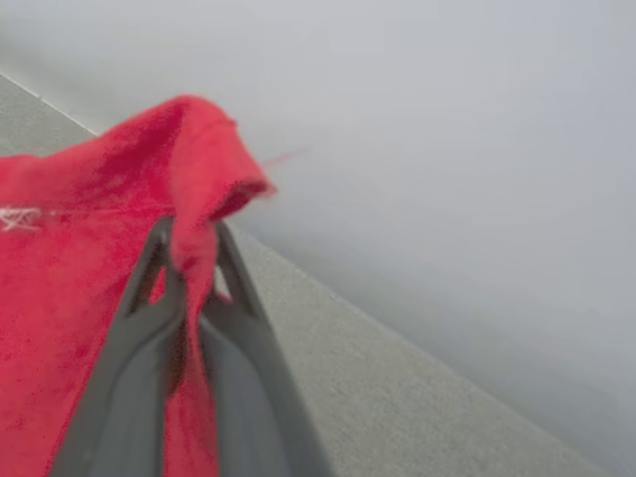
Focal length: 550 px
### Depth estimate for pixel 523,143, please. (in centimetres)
about 44.1 cm

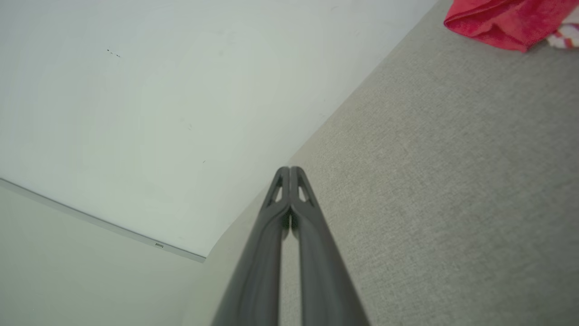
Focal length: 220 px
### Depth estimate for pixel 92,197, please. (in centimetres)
about 91.3 cm

